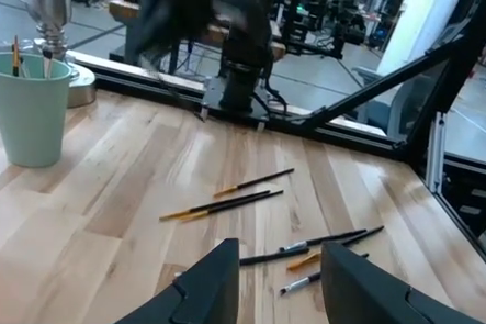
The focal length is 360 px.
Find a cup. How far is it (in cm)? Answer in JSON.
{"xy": [29, 99], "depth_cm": 35.8}
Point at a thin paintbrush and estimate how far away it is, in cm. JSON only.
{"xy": [177, 214], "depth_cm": 40.1}
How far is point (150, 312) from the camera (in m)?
0.065
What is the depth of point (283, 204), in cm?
47.9
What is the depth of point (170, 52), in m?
0.359
